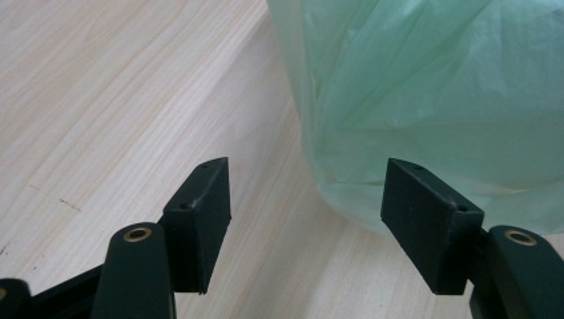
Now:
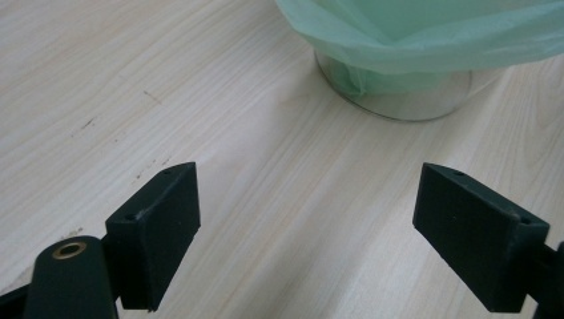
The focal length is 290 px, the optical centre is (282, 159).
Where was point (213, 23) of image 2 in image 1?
[128, 97]
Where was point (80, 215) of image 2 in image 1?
out of view
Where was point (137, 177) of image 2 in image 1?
hidden
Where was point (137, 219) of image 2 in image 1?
on the gripper
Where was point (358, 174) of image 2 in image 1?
[301, 254]
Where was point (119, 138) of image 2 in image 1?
[39, 264]
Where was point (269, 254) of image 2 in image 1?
out of view
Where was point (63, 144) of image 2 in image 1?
out of view
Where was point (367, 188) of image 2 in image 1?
[312, 268]
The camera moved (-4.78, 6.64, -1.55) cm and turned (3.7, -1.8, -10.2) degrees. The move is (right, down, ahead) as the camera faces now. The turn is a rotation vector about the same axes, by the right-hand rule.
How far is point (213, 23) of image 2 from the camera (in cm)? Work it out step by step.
Same point in image 1: (128, 97)
Lens distortion: small
Without the rotation = (128, 97) rotated by (-3.7, 1.8, 10.2) degrees = (153, 92)
Disparity in y = 92 − 23 = 69 px
Pixels from centre = 92 − 159 = -67 px
Depth = (focal length × move down − pixels from centre × move ahead) / disparity = (290 × 6.64 − (-67) × (-1.55)) / 69 = (1925.6 − 103.85) / 69 = 1821.75 / 69 = 26.4 cm
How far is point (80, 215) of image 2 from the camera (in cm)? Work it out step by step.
Same point in image 1: out of view, so can't triangulate
Depth ≈ 17.9 cm
